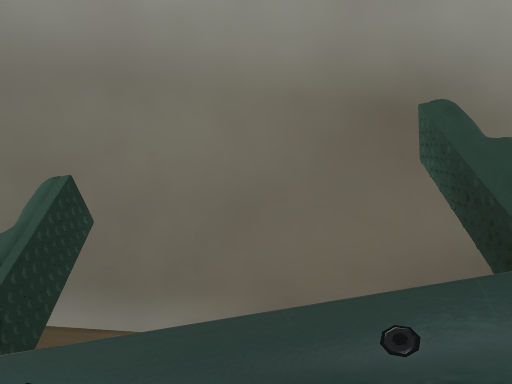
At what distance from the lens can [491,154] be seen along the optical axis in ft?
0.357

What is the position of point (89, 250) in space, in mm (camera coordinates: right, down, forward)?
(-362, 127, 1022)

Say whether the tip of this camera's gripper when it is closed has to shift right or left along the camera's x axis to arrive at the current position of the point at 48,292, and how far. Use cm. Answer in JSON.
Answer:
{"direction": "left", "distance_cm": 5.2}

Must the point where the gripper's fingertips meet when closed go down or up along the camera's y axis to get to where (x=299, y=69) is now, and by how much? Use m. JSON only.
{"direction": "up", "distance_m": 0.203}

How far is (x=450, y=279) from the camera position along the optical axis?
108.5 cm

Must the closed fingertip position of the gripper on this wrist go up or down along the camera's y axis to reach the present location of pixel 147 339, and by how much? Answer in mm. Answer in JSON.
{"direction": "down", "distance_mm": 29}

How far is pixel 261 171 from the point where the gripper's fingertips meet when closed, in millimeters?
768

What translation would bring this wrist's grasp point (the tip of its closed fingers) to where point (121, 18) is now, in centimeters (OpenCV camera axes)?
(-21.4, -27.2, 60.7)

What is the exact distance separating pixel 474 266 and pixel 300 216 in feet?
1.401

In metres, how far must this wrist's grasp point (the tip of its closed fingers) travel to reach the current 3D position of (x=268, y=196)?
0.800

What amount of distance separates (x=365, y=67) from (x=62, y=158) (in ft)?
1.918

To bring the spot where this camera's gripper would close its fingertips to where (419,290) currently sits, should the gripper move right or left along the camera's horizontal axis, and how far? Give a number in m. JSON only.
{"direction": "right", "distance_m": 0.026}

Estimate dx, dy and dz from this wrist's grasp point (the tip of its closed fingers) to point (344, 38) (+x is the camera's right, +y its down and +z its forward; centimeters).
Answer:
(15.1, -24.7, 62.9)

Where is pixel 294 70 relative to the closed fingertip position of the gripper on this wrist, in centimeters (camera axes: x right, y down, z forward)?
(7.0, -20.1, 65.8)

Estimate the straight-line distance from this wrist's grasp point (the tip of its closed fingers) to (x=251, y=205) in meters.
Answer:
0.812

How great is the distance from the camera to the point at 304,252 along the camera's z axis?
1034mm

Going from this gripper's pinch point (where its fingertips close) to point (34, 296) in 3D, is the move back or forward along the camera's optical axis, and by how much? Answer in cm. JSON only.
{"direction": "back", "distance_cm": 3.2}

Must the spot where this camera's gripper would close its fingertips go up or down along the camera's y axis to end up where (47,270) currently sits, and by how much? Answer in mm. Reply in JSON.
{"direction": "down", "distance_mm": 30}

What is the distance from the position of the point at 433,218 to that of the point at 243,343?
999 mm

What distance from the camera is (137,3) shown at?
2.451 ft
